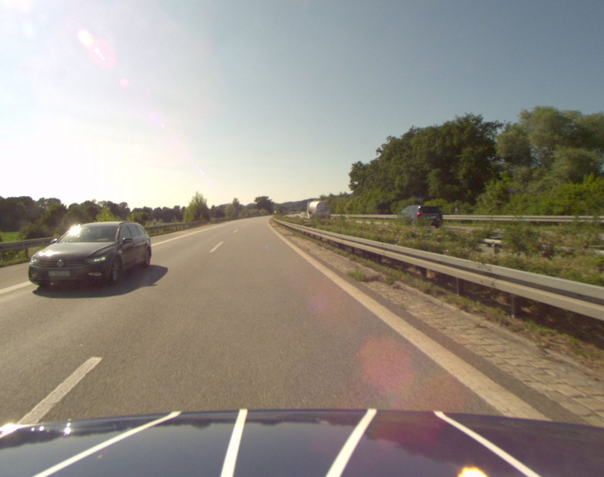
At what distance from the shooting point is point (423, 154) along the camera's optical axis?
5804 cm

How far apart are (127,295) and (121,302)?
69 centimetres

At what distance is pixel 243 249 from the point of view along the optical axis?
17.3m

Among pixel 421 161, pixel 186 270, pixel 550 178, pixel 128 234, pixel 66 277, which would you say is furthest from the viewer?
pixel 421 161

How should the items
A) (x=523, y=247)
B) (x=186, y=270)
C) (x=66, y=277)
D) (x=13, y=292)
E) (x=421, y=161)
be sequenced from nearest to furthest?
(x=523, y=247) → (x=66, y=277) → (x=13, y=292) → (x=186, y=270) → (x=421, y=161)

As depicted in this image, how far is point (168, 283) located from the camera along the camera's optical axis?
909cm

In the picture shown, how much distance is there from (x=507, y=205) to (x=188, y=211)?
55209 mm

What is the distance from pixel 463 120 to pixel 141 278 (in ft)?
179

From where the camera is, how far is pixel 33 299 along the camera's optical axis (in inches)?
286

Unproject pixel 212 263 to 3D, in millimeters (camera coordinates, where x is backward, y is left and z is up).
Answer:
(-12728, 3156, -859)

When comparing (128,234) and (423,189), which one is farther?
(423,189)

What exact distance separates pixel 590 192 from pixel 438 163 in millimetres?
35110

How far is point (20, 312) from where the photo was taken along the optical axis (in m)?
6.28

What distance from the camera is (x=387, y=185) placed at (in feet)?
234

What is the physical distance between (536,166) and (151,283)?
5285 centimetres

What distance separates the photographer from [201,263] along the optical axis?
1278 centimetres

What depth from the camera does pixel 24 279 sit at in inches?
379

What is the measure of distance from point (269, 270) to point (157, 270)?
3452mm

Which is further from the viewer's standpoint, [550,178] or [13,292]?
[550,178]

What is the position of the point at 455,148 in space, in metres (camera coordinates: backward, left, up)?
(-55.71, -20.40, 12.43)

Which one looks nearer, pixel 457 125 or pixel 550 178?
pixel 550 178

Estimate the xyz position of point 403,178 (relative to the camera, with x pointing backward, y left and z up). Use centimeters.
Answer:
(-5967, -1448, 899)

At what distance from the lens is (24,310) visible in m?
6.37
